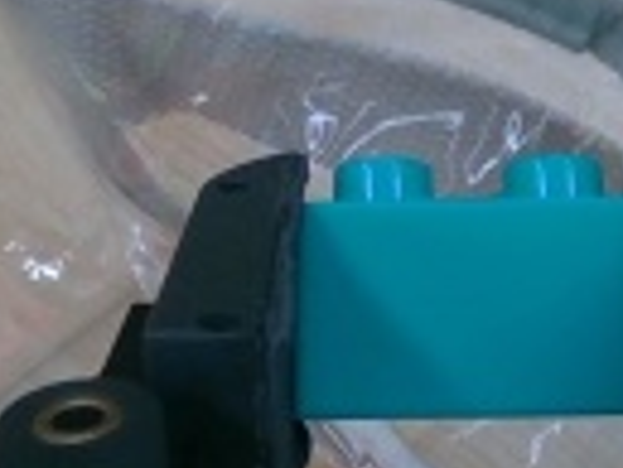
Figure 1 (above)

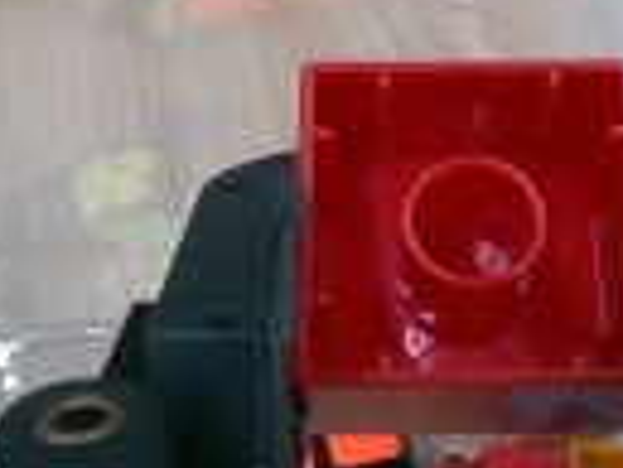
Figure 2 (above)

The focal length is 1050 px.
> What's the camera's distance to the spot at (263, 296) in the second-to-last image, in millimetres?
around 80mm
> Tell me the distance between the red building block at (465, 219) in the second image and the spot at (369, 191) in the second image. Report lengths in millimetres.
around 12mm
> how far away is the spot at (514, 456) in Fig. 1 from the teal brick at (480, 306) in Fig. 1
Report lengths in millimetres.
around 185mm
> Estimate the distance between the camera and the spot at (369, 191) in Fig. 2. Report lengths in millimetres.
around 114mm
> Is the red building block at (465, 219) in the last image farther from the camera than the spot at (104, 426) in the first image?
yes
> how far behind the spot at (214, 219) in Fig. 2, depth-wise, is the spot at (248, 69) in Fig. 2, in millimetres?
around 225mm
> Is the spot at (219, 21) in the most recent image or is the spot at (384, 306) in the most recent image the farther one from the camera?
the spot at (219, 21) in the most recent image
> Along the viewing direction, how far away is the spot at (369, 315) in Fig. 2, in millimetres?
around 100mm
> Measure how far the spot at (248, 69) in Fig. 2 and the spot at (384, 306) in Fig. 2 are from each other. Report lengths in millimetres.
around 224mm
